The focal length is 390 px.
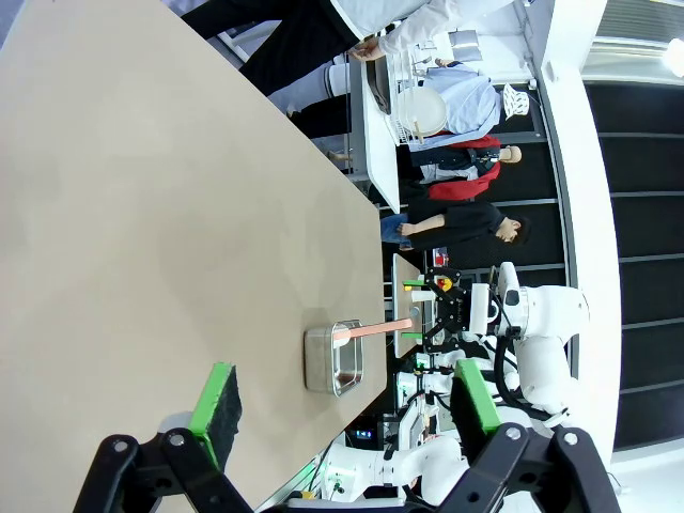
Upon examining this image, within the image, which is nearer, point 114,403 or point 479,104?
point 114,403

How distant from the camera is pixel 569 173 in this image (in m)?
4.084

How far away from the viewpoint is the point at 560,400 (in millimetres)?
599

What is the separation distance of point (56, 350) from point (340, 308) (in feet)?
2.093

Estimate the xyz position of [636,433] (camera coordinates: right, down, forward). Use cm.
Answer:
(362.2, 209.3, 342.9)

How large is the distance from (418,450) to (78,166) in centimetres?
107.2

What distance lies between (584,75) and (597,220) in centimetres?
202.9

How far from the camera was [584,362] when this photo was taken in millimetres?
3818

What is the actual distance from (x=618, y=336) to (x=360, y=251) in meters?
4.254

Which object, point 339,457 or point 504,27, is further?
point 504,27

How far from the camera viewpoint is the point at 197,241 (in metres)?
0.397

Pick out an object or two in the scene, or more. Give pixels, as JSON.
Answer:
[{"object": "white plate", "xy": [420, 107]}, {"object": "pan", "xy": [333, 358]}]

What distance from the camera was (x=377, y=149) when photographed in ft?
4.623

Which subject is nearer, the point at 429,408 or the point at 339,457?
the point at 339,457

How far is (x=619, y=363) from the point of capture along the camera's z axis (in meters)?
3.636

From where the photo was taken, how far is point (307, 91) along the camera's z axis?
9.832 ft

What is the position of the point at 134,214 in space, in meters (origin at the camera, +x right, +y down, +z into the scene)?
(-0.183, -0.043, 0.310)

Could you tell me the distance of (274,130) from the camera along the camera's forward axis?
58.1 cm
